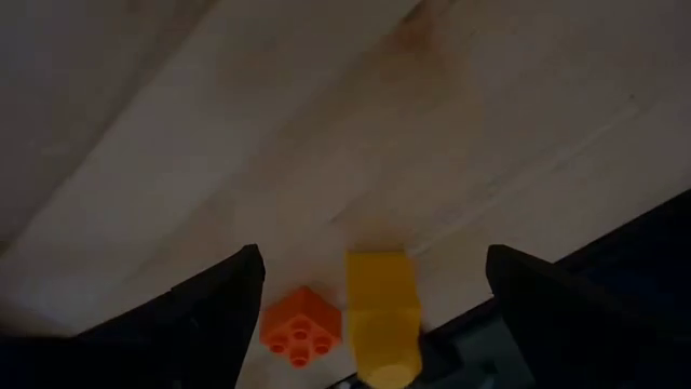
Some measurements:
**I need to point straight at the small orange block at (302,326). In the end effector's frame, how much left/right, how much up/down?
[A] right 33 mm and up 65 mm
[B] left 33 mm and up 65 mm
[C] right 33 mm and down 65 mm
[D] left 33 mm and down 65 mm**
D

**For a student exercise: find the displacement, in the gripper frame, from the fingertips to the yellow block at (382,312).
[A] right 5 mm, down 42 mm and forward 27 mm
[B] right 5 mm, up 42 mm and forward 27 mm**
A

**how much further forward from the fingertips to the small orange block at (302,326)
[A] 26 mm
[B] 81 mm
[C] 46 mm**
C

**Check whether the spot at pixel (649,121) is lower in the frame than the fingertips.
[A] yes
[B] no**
B

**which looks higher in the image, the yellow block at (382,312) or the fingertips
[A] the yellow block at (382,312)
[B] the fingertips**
B

